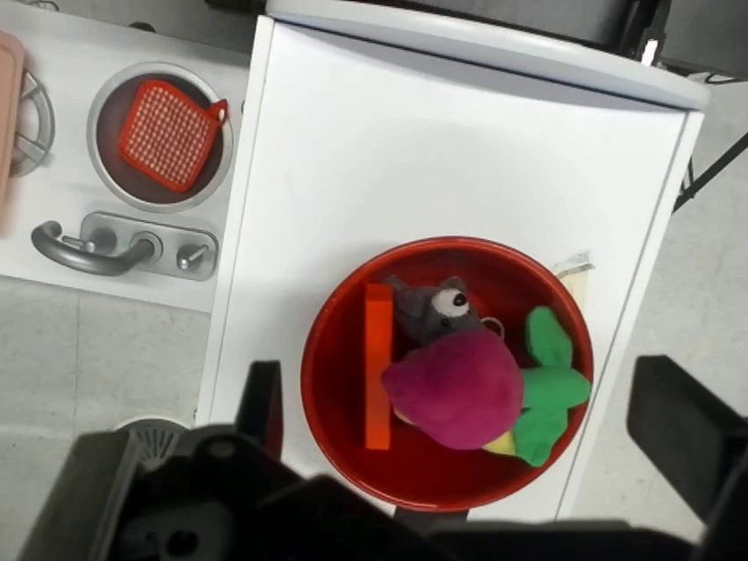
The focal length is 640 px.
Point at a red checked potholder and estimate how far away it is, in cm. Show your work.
Pixel: (171, 128)
Opposite edges: (128, 117), (210, 150)
Apparent span = sqrt((210 - 128)^2 + (150 - 117)^2) = 88 px
True span: about 10.6 cm
Depth = focal length * true span / apparent span = 640 * 10.6 / 88 = 77.1 cm
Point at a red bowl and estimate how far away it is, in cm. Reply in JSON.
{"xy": [432, 478], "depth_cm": 38.6}
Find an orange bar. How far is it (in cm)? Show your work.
Pixel: (381, 296)
Opposite edges: (378, 284), (378, 449)
Apparent span = 449 - 284 = 165 px
True span: about 9.7 cm
Depth = focal length * true span / apparent span = 640 * 9.7 / 165 = 37.6 cm
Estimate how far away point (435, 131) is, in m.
0.369
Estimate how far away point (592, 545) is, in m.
0.092
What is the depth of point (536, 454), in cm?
35.2
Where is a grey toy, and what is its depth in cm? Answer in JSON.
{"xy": [435, 313], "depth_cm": 34.9}
